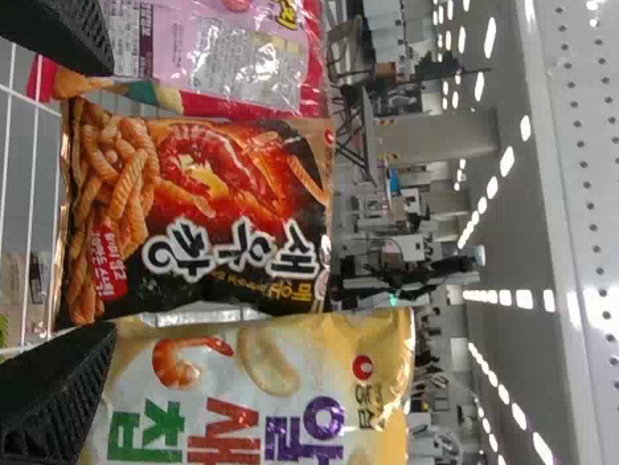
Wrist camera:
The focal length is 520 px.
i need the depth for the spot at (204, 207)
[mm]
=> 367
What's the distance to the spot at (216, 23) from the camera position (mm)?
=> 397
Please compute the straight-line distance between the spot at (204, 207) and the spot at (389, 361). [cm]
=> 17.0
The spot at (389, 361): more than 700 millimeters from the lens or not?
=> no
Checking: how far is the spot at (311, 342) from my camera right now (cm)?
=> 37.4
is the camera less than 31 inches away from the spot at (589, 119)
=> yes
